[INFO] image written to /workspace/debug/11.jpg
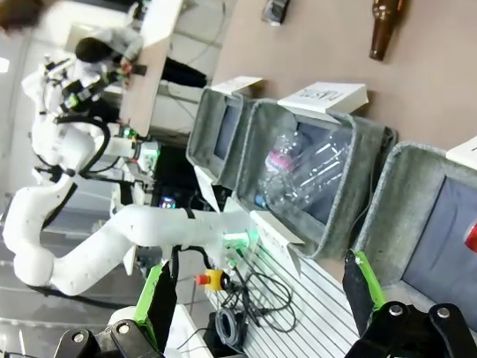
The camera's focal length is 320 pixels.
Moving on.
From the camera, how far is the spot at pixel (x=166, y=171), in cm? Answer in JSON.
{"answer_cm": 207.0}
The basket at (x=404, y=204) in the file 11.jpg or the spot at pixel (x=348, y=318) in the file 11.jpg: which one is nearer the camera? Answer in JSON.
{"answer": "basket at (x=404, y=204) in the file 11.jpg"}
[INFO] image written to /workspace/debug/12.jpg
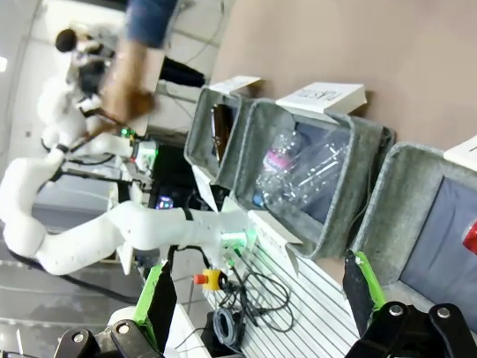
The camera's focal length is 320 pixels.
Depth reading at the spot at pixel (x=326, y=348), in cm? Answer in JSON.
{"answer_cm": 66.1}
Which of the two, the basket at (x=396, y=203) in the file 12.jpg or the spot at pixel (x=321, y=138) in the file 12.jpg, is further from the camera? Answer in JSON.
{"answer": "spot at pixel (x=321, y=138) in the file 12.jpg"}
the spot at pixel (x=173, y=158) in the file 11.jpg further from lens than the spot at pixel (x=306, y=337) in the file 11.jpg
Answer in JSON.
{"answer": true}
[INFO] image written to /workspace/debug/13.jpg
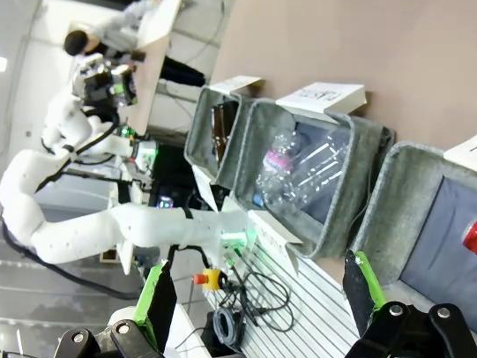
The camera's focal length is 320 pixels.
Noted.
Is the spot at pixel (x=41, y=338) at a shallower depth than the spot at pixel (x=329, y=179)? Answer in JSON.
{"answer": false}
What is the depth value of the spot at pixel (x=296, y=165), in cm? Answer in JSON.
{"answer_cm": 59.8}
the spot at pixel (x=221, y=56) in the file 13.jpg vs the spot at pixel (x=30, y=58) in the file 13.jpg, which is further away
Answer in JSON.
{"answer": "spot at pixel (x=30, y=58) in the file 13.jpg"}
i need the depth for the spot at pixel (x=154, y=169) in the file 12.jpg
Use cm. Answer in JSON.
{"answer_cm": 199.8}
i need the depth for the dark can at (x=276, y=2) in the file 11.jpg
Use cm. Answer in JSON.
{"answer_cm": 72.7}
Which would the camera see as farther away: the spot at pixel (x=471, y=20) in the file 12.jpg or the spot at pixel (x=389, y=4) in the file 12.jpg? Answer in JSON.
{"answer": "spot at pixel (x=389, y=4) in the file 12.jpg"}
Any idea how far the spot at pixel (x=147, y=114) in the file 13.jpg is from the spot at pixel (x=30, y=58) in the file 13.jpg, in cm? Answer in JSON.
{"answer_cm": 387.3}
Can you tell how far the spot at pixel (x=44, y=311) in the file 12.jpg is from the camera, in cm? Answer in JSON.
{"answer_cm": 271.9}
